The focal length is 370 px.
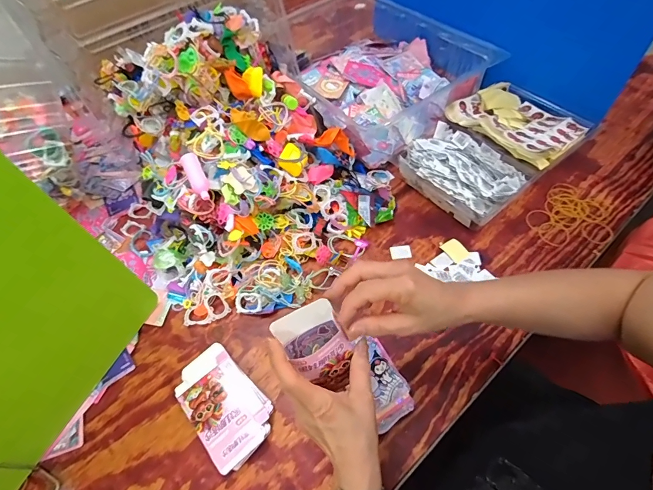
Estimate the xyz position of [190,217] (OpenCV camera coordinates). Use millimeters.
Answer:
(-219, -45, 593)

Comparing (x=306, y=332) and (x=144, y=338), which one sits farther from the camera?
(x=144, y=338)

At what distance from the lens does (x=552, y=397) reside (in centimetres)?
53.8

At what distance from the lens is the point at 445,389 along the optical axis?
0.493 meters

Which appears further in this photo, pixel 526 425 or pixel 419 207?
pixel 419 207

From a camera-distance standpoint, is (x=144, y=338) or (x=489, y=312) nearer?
(x=489, y=312)

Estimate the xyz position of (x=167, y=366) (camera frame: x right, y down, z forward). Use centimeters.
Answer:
(-23.7, 18.1, 54.8)

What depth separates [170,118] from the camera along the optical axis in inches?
23.94

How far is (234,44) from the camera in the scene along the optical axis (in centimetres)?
63.4

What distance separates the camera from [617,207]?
0.621 meters

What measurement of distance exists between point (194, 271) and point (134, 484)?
0.293 meters

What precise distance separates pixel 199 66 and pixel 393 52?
1.502 feet

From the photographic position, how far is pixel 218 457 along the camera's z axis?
1.504ft

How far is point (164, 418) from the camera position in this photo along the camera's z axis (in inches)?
19.98

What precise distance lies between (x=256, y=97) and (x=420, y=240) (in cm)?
37.2

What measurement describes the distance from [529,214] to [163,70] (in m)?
0.660

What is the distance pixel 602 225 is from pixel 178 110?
2.362ft

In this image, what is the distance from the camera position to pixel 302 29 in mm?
1012

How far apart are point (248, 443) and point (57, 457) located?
0.865 ft

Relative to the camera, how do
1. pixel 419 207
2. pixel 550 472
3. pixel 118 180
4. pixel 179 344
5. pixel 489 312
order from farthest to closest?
pixel 118 180 > pixel 419 207 > pixel 179 344 > pixel 550 472 > pixel 489 312

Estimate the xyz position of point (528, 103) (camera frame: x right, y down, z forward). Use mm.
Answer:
(389, -274, 712)

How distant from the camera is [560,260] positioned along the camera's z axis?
22.77 inches

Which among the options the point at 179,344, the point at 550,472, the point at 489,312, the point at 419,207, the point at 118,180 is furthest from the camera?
the point at 118,180
